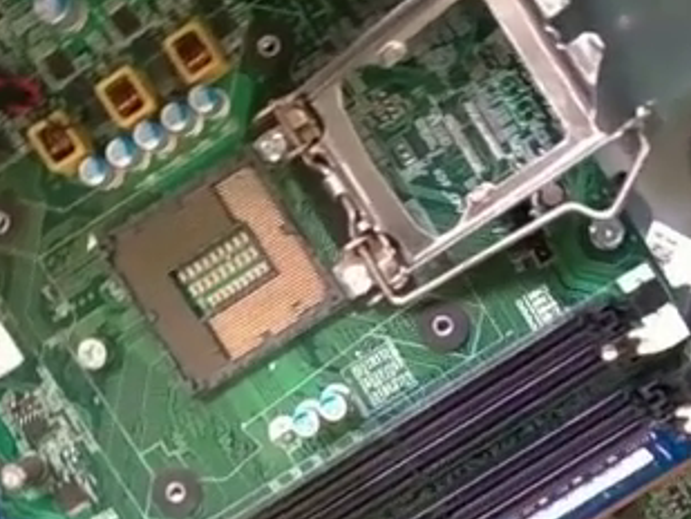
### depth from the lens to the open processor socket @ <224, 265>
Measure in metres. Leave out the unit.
0.203

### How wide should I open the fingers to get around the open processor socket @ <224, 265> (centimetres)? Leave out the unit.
4.0

